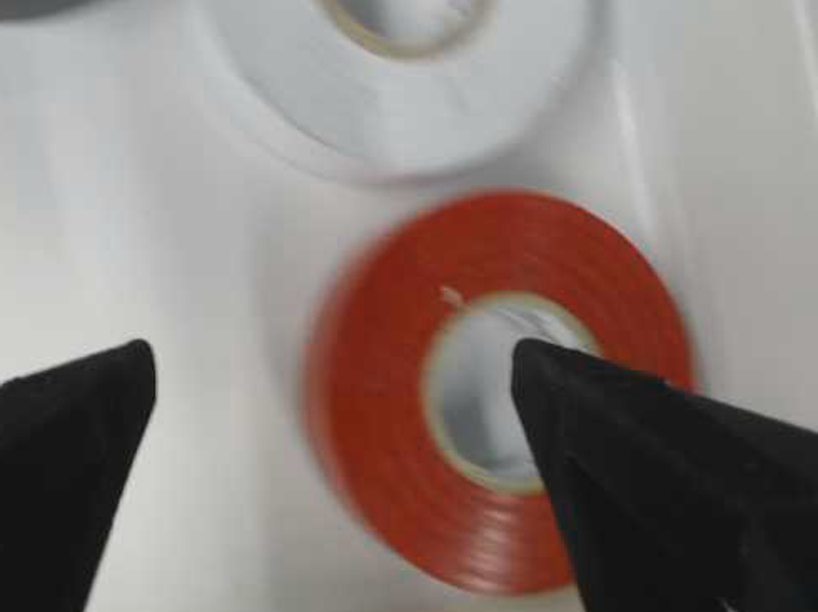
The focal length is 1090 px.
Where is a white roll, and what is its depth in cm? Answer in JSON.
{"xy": [428, 92], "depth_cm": 19.5}
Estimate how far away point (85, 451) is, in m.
0.127
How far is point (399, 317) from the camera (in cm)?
19.2
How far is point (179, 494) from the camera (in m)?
0.203
